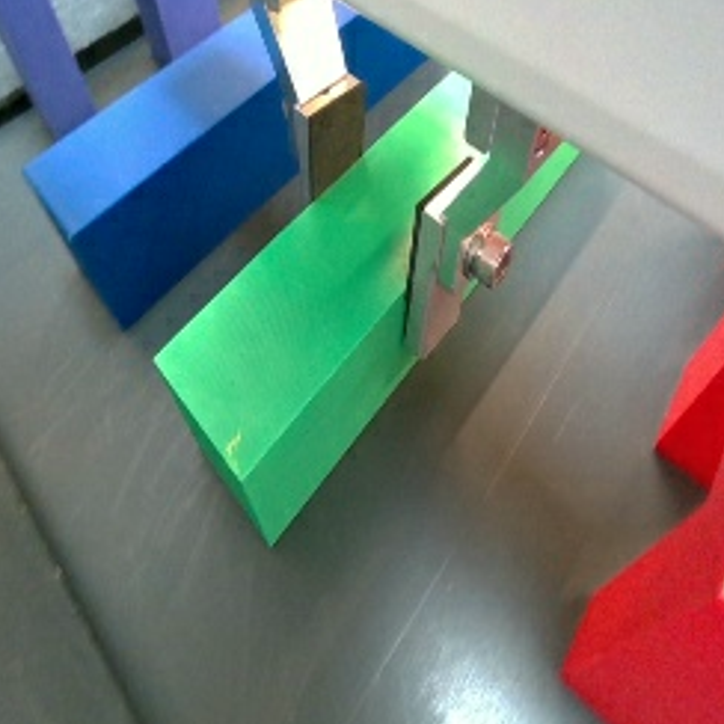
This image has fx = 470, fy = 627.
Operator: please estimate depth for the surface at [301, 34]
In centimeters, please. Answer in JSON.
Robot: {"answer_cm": 13.9}
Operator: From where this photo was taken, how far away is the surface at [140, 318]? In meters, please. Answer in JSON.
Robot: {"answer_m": 0.170}
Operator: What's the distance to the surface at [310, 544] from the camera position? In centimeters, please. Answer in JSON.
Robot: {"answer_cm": 13.4}
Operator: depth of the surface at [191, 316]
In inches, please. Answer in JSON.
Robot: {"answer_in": 6.7}
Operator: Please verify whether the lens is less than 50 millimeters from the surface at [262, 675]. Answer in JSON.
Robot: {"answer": false}
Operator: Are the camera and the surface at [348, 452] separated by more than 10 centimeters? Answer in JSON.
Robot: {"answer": true}
